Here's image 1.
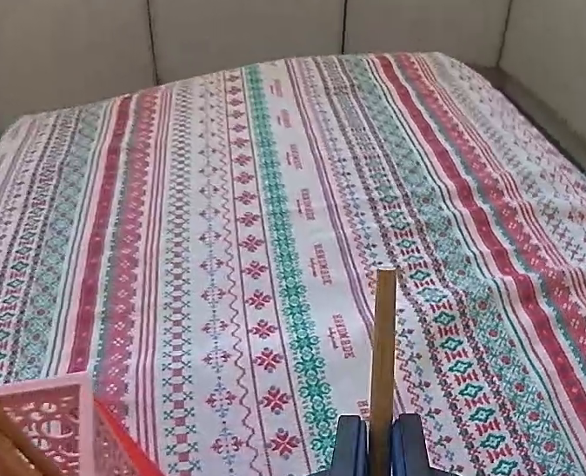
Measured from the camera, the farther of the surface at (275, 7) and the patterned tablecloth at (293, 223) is the surface at (275, 7).
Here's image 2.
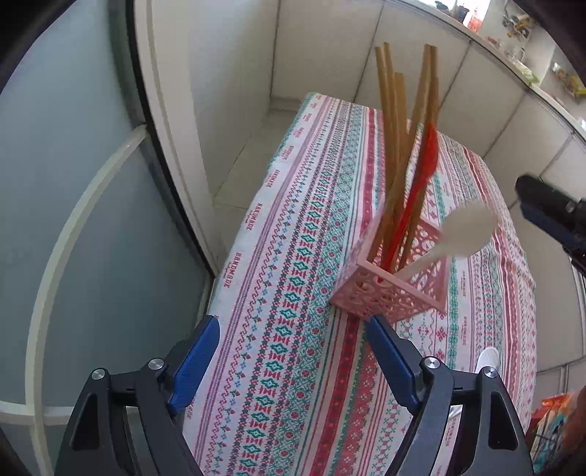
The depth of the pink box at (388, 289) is sixteen centimetres.
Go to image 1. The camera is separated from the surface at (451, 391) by thirty-one centimetres.
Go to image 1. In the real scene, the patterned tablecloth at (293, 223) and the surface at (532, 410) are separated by twenty-three centimetres, point to point.
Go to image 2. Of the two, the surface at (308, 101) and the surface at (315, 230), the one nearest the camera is the surface at (315, 230).
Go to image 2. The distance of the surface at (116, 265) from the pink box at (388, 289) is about twenty-five centimetres.
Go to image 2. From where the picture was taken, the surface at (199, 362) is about eight centimetres away.
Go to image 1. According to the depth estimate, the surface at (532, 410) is twenty-nine centimetres from the camera.
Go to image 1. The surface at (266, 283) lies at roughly thirty-eight centimetres from the camera.
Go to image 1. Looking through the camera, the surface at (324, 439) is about twenty-nine centimetres away.
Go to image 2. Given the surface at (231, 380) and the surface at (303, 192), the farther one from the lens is the surface at (303, 192).
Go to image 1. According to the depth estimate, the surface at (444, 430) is twenty-nine centimetres from the camera.
